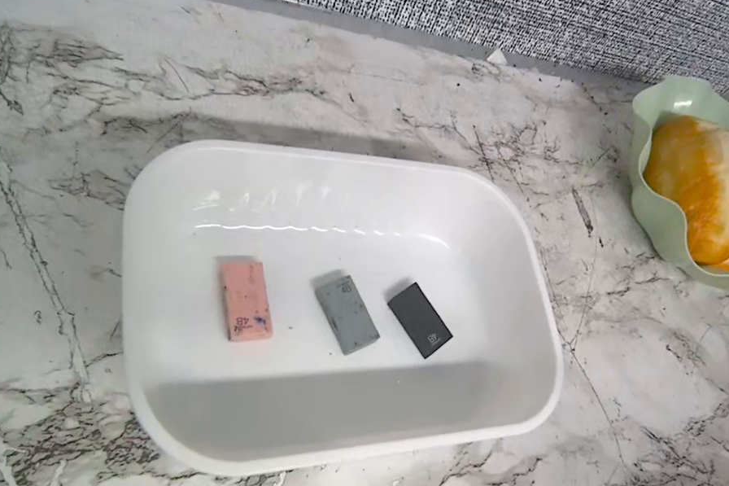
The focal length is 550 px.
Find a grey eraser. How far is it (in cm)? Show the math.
Location: (347, 316)
Edges: (331, 281), (362, 347)
Apparent size = sqrt((362 - 331)^2 + (347 - 281)^2) = 73 px
Actual size: about 4.3 cm
Distance from the camera = focal length * actual size / apparent size = 550 * 4.3 / 73 = 32.4 cm
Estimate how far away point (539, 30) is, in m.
0.530
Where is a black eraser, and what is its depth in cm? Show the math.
Location: (412, 309)
Edges: (400, 291), (438, 347)
Apparent size = sqrt((438 - 400)^2 + (347 - 291)^2) = 68 px
Actual size: about 4.2 cm
Distance from the camera = focal length * actual size / apparent size = 550 * 4.2 / 68 = 34.0 cm
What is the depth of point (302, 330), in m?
0.331
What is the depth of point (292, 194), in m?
0.331
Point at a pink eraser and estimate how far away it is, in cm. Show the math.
Location: (239, 272)
Edges: (240, 260), (251, 339)
Apparent size = sqrt((251 - 240)^2 + (339 - 260)^2) = 80 px
Actual size: about 4.5 cm
Distance from the camera = focal length * actual size / apparent size = 550 * 4.5 / 80 = 30.9 cm
